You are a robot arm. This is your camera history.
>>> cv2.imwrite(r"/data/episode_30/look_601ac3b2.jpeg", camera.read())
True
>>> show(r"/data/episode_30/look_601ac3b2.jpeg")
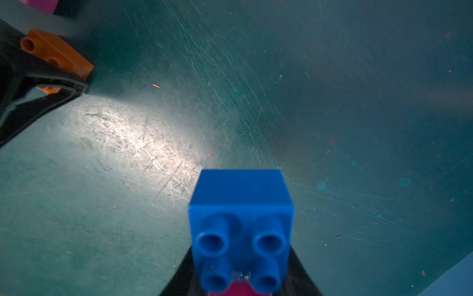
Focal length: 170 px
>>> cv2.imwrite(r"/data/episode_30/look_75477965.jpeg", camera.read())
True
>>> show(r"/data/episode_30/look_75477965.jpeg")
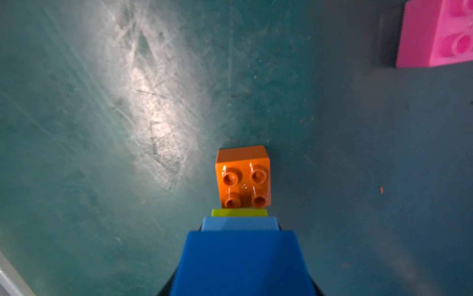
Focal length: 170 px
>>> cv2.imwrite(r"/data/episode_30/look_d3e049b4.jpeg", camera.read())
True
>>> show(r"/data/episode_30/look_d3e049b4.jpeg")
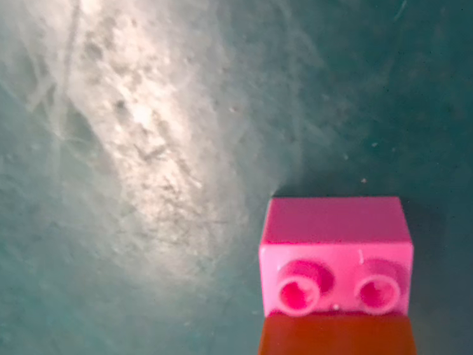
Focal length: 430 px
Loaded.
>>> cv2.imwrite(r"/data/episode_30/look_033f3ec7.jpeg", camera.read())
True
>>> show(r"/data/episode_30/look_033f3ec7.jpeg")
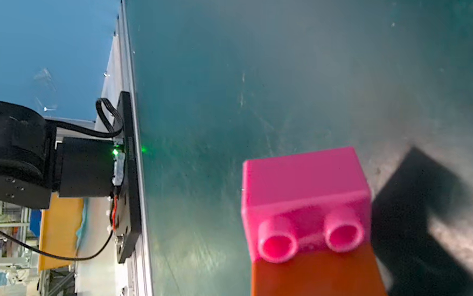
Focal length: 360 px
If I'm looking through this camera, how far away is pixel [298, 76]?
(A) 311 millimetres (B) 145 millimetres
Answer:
(B) 145 millimetres
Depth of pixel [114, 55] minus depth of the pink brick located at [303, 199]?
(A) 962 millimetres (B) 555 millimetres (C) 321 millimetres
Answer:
(B) 555 millimetres
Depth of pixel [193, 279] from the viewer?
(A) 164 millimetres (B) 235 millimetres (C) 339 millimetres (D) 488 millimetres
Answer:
(B) 235 millimetres
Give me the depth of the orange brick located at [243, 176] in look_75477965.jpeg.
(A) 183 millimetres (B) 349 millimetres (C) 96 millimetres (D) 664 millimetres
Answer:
(C) 96 millimetres
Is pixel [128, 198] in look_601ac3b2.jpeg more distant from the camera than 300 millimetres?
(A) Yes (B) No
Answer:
(B) No
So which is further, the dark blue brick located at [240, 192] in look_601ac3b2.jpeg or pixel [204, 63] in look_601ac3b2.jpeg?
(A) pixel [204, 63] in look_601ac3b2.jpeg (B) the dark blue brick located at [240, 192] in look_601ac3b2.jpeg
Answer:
(A) pixel [204, 63] in look_601ac3b2.jpeg
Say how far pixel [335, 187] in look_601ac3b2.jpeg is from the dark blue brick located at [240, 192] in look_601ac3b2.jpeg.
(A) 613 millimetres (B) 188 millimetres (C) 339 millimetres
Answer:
(B) 188 millimetres
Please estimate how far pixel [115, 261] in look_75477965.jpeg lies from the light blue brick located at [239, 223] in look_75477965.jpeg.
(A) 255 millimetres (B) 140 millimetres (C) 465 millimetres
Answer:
(B) 140 millimetres
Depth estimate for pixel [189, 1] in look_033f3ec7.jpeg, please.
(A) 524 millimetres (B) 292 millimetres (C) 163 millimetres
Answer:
(B) 292 millimetres
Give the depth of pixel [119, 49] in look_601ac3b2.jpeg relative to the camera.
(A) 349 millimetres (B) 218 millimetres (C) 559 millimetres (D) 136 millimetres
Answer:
(D) 136 millimetres
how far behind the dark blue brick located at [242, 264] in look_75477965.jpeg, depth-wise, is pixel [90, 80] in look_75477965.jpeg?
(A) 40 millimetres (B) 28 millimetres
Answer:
(A) 40 millimetres
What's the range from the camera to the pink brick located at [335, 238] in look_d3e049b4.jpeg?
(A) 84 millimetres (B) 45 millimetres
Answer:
(A) 84 millimetres
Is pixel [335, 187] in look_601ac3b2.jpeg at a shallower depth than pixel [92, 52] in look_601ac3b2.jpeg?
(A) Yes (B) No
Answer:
(B) No
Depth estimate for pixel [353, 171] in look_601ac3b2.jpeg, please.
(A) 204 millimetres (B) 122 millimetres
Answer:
(A) 204 millimetres
